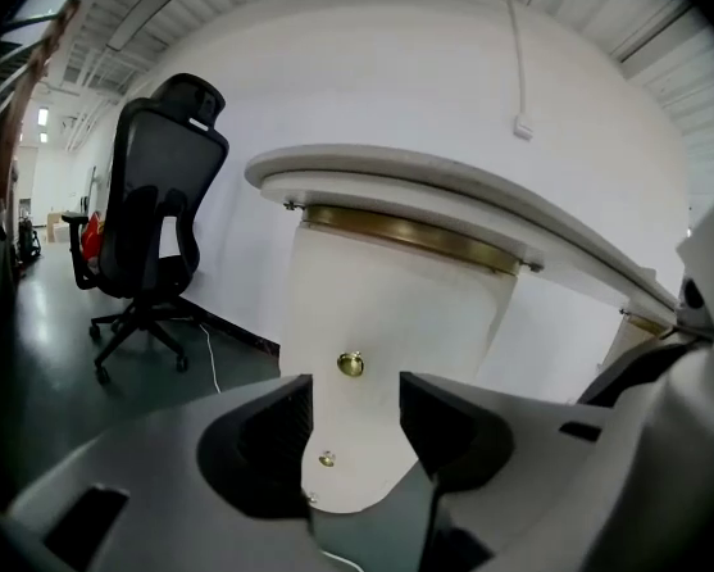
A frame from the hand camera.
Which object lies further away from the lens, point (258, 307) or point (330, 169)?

point (258, 307)

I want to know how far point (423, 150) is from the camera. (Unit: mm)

about 620 millimeters

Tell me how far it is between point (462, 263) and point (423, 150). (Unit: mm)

about 716 millimeters

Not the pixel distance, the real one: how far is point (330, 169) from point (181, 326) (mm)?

about 1312 millimeters

